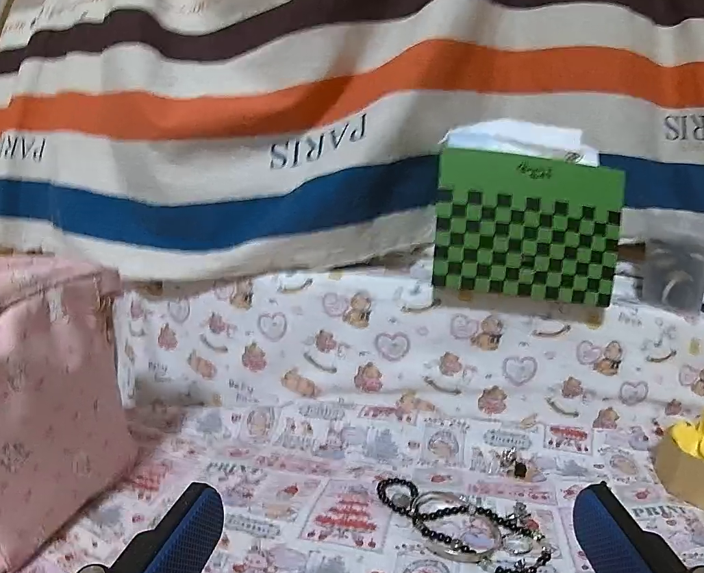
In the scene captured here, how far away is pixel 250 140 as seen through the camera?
456mm

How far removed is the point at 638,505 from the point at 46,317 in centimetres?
45.4

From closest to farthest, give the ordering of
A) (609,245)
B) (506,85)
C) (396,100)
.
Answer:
(609,245), (396,100), (506,85)

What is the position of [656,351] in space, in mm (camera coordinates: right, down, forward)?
(318, 55, 354)

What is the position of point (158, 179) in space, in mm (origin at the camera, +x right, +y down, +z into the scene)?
(-230, -134, 455)

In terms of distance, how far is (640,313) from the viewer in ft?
1.17

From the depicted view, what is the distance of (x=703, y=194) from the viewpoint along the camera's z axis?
1.275 ft

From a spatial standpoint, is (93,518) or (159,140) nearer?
(93,518)

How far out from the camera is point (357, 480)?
0.952 ft

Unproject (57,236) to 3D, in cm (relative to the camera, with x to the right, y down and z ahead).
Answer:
(-42.2, -9.3, 49.5)

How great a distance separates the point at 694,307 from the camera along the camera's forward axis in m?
0.36

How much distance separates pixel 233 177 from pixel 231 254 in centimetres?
9.1

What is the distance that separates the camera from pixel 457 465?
31.6 cm

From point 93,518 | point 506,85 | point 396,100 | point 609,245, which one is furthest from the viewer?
point 506,85

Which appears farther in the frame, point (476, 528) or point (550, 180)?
point (550, 180)

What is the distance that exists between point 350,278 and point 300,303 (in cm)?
6.0

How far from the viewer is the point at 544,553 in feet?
0.66

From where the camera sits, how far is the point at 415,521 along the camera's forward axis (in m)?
0.23

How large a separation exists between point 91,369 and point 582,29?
625 millimetres

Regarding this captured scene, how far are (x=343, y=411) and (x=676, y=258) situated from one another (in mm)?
395

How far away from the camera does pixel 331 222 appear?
17.13 inches

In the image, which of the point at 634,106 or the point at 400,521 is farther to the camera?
the point at 634,106

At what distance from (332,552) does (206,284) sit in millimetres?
342
